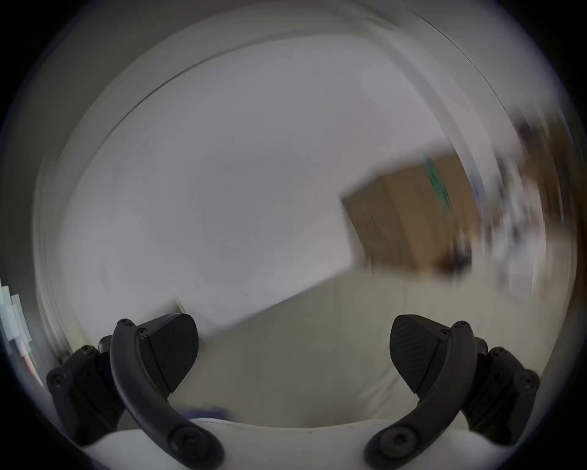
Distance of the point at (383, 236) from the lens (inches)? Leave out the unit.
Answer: 31.3
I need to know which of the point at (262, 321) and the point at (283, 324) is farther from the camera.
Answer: point at (262, 321)
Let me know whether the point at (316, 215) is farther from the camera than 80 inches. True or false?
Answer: False
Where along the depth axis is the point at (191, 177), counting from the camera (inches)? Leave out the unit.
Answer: 46.9
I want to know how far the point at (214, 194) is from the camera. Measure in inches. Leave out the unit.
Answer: 46.9
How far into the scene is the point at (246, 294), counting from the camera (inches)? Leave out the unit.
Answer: 47.8
